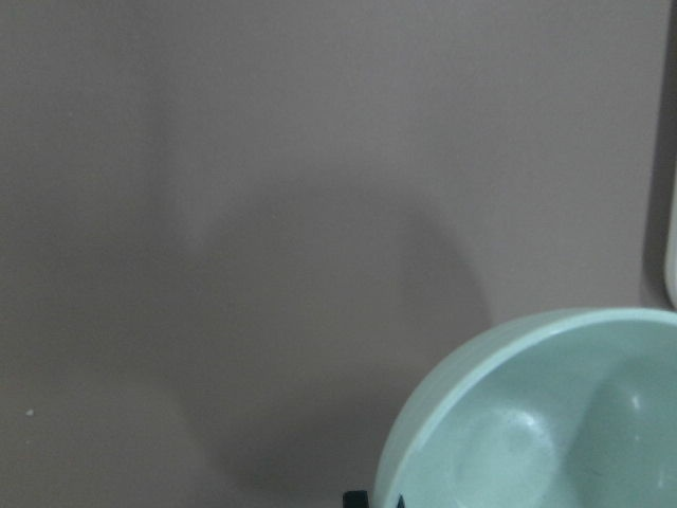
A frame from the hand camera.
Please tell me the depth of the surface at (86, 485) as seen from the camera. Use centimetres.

It's 19.0 cm away.

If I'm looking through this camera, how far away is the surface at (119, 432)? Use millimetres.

Roughly 192 mm.

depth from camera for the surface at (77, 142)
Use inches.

Maybe 7.1 in.

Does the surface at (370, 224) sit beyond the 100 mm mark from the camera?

yes

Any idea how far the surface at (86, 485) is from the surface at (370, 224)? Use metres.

0.154 m

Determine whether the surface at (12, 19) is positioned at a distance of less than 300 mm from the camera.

yes

